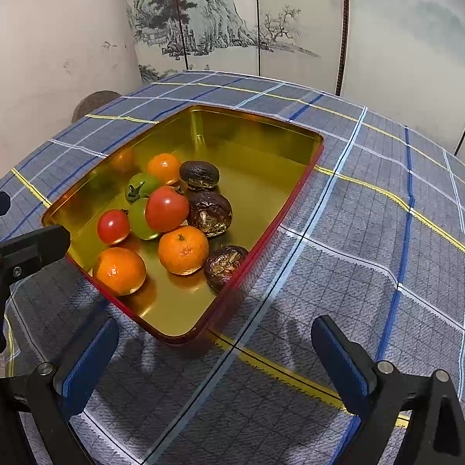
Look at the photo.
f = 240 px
**Question:** To grasp the red tomato at (168,207), what opening width is needed?
(A) 4.8 cm
(B) 3.0 cm
**Answer:** B

**Question:** From this vantage point, how far off is the dark brown fruit at (224,261)?
(A) 25.3 cm
(B) 10.5 cm
(C) 39.4 cm
(D) 16.3 cm
**Answer:** D

**Question:** Estimate depth: the red tomato at (168,207).
(A) 34.9 cm
(B) 16.0 cm
**Answer:** B

